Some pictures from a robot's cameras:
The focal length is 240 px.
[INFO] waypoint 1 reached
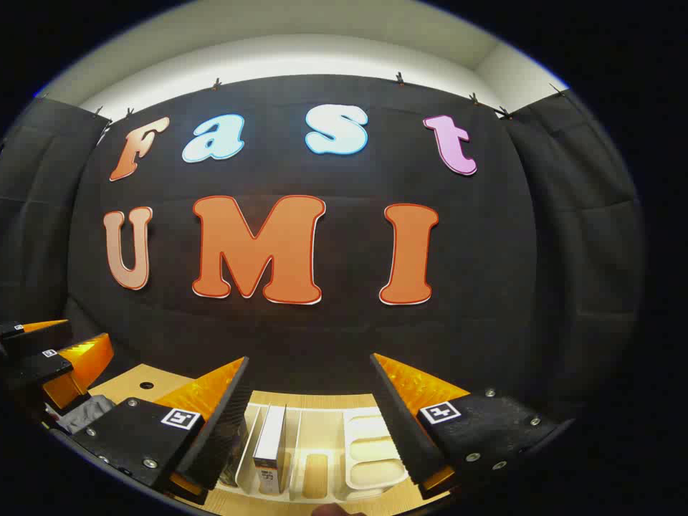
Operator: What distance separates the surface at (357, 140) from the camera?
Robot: 57.8 cm.
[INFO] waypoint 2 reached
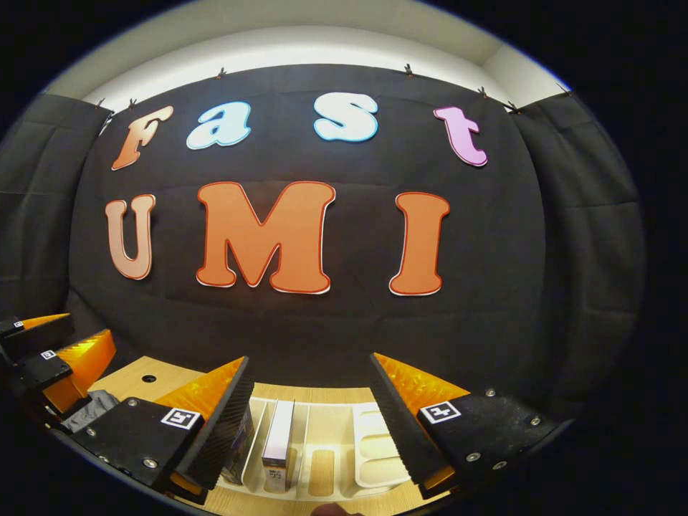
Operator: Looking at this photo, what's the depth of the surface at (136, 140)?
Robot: 45.6 cm.
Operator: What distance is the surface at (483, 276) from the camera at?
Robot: 62.5 cm.
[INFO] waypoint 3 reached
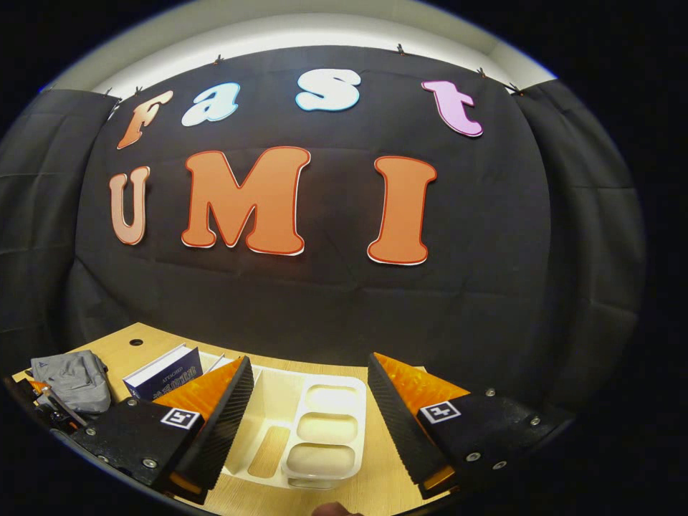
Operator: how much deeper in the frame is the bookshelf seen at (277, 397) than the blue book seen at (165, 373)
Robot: 12.7 cm.
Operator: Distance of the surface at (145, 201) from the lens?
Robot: 51.8 cm.
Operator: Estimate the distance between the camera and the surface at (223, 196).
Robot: 52.1 cm.
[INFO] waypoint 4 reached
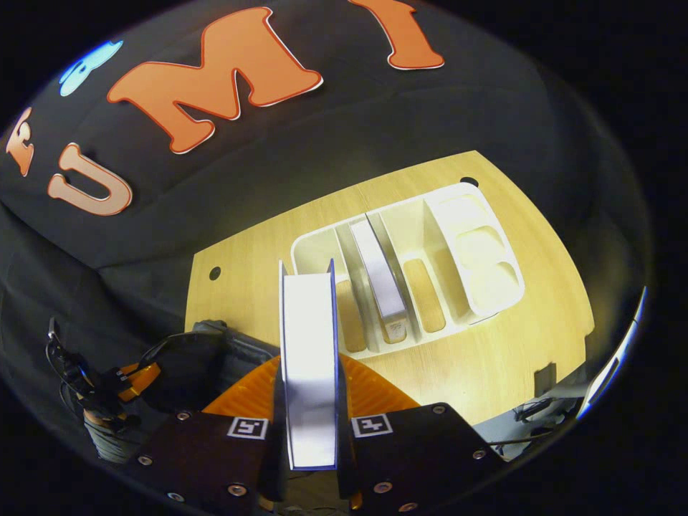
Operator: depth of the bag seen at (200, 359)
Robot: 40.6 cm.
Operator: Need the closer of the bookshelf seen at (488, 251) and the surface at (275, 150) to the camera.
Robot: The bookshelf seen at (488, 251).
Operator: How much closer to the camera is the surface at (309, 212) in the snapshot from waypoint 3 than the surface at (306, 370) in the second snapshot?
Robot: 8.4 cm.
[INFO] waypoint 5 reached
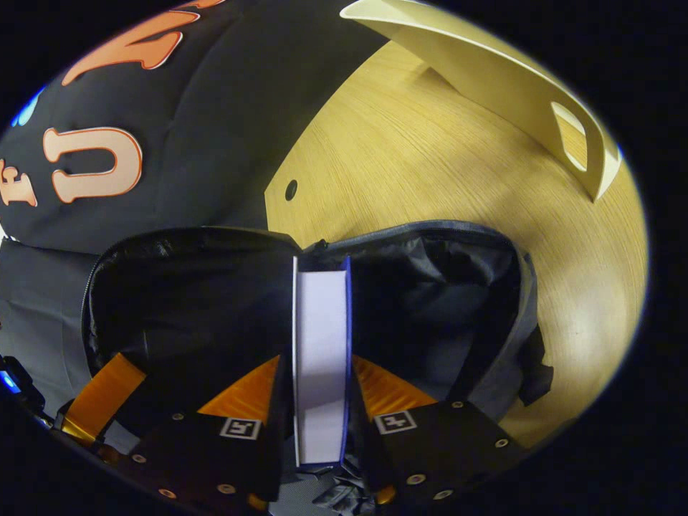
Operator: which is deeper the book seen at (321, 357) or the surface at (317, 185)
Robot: The surface at (317, 185).
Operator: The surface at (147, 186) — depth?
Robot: 41.4 cm.
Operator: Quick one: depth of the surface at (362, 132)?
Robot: 33.3 cm.
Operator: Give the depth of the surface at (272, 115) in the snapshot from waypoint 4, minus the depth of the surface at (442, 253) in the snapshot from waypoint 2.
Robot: -22.3 cm.
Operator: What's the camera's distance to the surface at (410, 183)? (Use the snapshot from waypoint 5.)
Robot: 26.2 cm.
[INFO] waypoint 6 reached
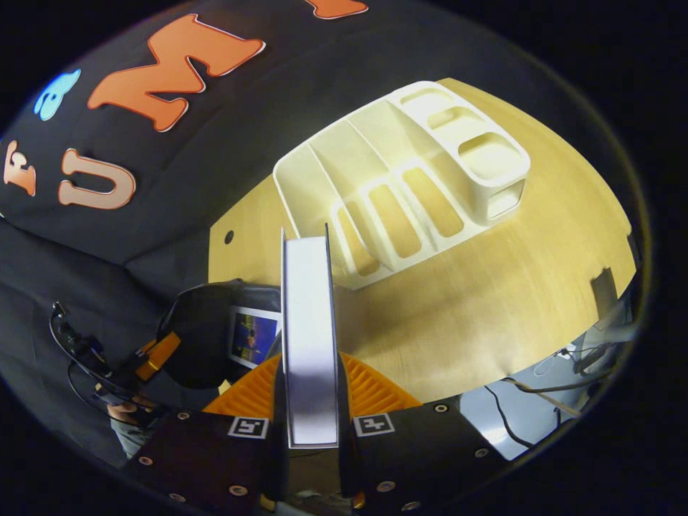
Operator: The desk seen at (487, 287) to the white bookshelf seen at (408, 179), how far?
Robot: 26.9 cm.
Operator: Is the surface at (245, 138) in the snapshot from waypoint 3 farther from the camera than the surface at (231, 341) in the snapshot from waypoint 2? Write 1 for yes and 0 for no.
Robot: 0
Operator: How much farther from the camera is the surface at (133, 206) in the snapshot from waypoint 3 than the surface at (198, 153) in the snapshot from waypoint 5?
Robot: 9.9 cm.
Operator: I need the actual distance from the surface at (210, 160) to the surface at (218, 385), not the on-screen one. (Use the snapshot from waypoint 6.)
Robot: 71.3 cm.
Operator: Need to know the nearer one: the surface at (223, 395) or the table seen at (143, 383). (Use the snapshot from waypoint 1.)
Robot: The surface at (223, 395).
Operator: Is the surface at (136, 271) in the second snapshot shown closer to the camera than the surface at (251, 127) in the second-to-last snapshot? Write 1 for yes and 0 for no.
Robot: 0
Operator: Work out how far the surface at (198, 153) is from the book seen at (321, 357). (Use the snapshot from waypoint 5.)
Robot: 56.6 cm.
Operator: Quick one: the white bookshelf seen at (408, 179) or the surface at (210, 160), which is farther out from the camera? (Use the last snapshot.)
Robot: The surface at (210, 160).
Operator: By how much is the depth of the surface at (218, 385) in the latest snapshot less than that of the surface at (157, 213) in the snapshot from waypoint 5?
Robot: 9.2 cm.
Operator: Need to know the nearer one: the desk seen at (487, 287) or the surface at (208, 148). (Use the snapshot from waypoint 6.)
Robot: The desk seen at (487, 287).
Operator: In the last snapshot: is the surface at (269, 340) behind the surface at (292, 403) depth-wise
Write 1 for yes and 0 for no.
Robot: 1
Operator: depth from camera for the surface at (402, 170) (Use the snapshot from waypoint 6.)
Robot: 43.5 cm.
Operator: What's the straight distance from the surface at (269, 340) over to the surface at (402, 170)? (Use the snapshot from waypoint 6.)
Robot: 48.9 cm.
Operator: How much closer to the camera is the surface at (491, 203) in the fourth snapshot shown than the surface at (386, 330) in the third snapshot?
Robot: 11.0 cm.
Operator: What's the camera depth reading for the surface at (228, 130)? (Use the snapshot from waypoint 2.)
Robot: 50.5 cm.
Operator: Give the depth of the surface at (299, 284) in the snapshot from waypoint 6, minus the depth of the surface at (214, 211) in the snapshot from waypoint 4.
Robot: -46.4 cm.
